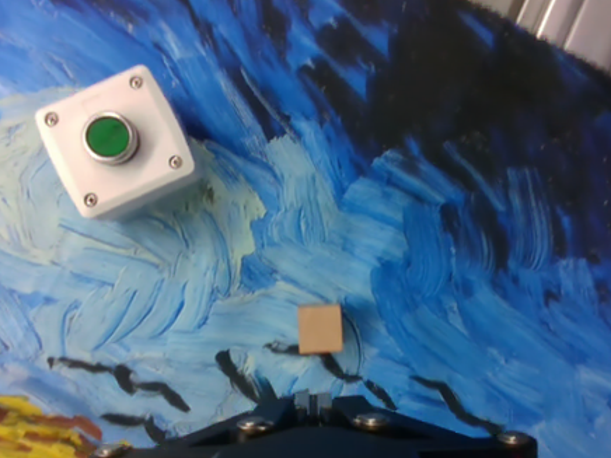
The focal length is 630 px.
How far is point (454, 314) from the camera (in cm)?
44.3
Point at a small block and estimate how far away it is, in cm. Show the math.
Location: (318, 315)
Endpoints: (319, 306), (321, 352)
Size in pixels = √((321 - 319)² + (352 - 306)²) = 46 px
Real size ≈ 3.0 cm
Depth = focal length × real size / size in pixels = 630 × 3.0 / 46 = 41.1 cm
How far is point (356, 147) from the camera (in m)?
0.444
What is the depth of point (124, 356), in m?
0.429
